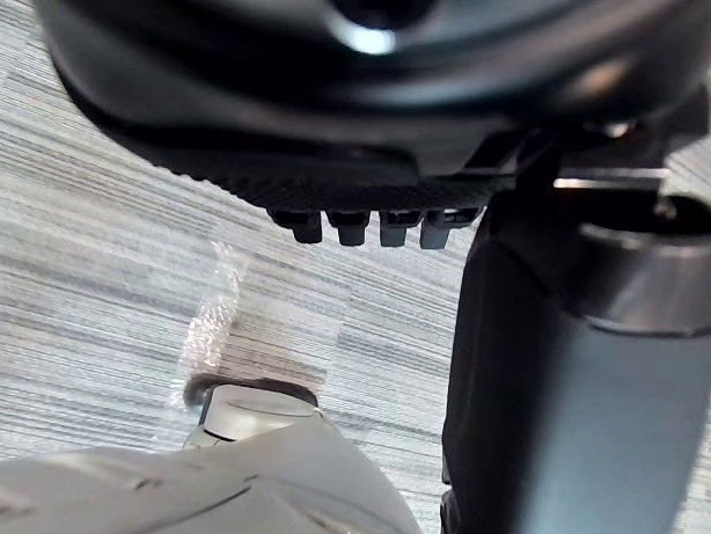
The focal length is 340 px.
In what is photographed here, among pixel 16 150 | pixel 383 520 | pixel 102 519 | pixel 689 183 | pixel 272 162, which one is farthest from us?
pixel 689 183

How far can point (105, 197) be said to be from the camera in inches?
19.31

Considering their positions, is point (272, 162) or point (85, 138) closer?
point (272, 162)

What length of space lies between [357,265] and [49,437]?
0.465 m

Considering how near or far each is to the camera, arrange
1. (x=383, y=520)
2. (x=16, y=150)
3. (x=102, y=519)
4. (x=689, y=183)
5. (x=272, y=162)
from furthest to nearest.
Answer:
(x=689, y=183), (x=16, y=150), (x=383, y=520), (x=102, y=519), (x=272, y=162)

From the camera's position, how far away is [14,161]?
46.7 cm

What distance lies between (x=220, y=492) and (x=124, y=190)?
464 mm

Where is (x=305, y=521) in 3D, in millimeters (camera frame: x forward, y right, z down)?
(164, -25, 126)

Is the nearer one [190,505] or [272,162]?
[272,162]

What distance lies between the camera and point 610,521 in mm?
38

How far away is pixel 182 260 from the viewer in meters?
0.505

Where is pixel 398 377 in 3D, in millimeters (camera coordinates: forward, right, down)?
(573, 73, 188)

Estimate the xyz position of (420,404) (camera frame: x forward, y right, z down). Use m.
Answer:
(0.578, 0.112, 0.239)

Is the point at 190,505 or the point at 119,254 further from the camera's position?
the point at 119,254

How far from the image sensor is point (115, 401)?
458 mm

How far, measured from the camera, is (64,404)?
1.453ft

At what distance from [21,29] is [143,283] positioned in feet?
1.285

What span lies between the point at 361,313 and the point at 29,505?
445 millimetres

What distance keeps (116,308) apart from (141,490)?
1.208 ft

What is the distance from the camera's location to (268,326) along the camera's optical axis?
0.524 metres

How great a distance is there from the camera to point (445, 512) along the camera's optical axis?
0.065 meters

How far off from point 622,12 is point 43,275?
0.601 m

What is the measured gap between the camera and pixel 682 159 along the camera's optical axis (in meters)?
0.952
